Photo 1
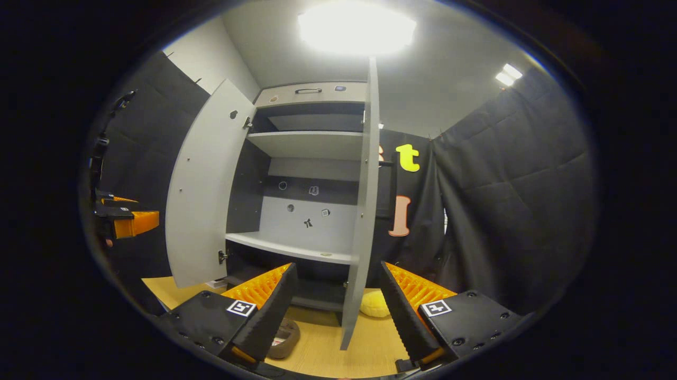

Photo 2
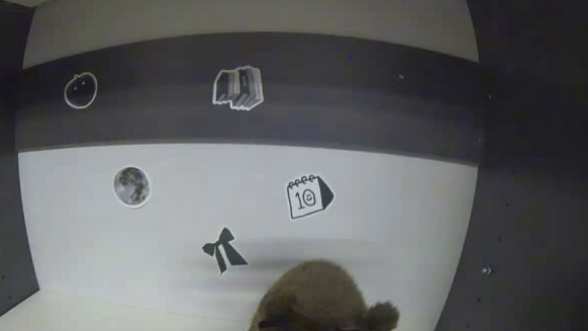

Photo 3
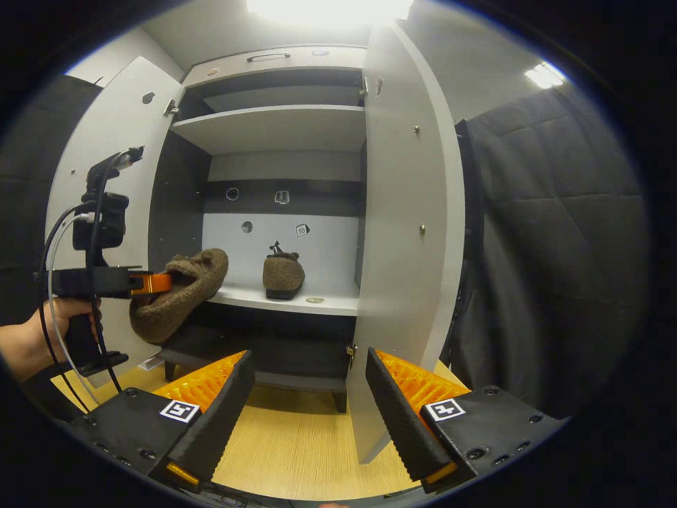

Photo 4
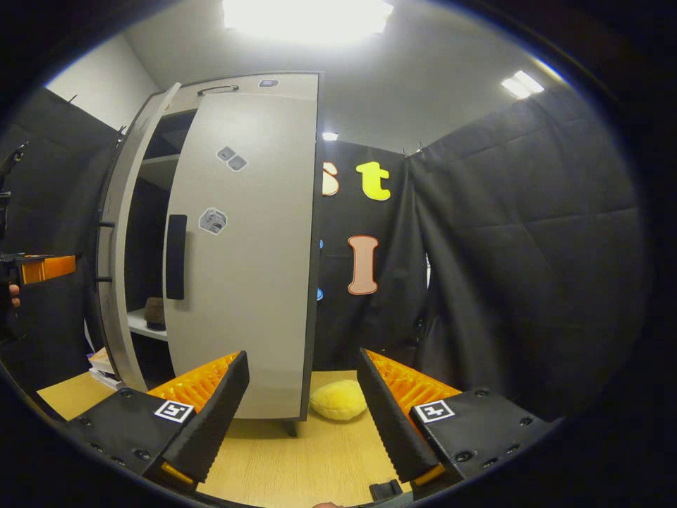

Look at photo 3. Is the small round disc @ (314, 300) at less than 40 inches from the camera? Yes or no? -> Yes.
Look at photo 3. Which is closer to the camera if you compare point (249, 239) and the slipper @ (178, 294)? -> It's the slipper @ (178, 294).
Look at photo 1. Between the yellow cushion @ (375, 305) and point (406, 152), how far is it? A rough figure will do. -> They're about 47 inches apart.
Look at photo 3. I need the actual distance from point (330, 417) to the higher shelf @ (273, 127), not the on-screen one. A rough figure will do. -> The distance is about 31 inches.
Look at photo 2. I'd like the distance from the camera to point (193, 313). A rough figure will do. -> I'd say 12 inches.
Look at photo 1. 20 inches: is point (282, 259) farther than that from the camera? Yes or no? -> Yes.
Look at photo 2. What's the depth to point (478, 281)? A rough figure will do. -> Roughly 10 inches.
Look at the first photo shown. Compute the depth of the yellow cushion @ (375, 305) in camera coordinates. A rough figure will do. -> 20 inches from the camera.
